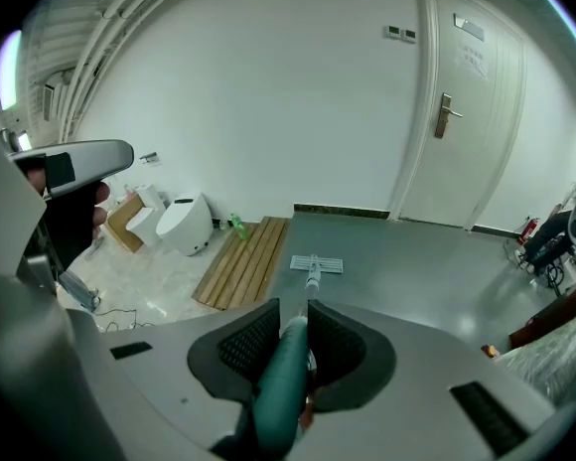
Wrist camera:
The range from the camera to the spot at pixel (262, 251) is 4.8 ft.
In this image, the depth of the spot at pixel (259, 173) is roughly 4.8 ft.
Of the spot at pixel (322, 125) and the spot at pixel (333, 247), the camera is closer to the spot at pixel (322, 125).
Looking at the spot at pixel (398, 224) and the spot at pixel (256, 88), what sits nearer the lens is the spot at pixel (256, 88).
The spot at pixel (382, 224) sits 4.7 ft from the camera.
